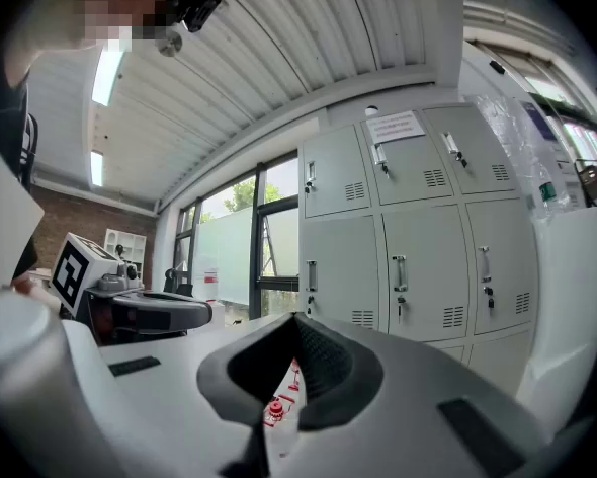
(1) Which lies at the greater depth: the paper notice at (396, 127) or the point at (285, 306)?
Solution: the point at (285, 306)
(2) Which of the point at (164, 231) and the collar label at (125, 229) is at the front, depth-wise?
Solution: no collar label in view
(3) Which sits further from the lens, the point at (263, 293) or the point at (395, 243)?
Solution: the point at (263, 293)
